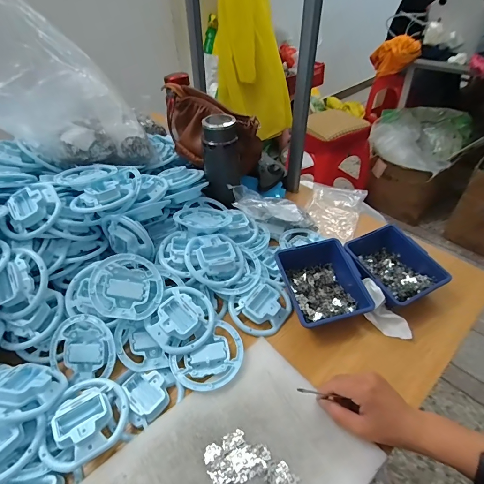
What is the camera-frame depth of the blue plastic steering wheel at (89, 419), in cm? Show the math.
Opposite edges: (108, 379), (61, 473)
Physical span across the view ≈ 13.1 cm
Apparent span = √((108 - 61)² + (473 - 379)²) = 105 px
Focal length ≈ 310 px
Distance = focal length × physical span / apparent span = 310 × 13.1 / 105 = 38.7 cm
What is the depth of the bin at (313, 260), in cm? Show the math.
Opposite edges: (309, 243), (338, 320)
Physical span across the view ≈ 13.9 cm
Apparent span = √((338 - 309)² + (320 - 243)²) = 82 px
Distance = focal length × physical span / apparent span = 310 × 13.9 / 82 = 52.5 cm
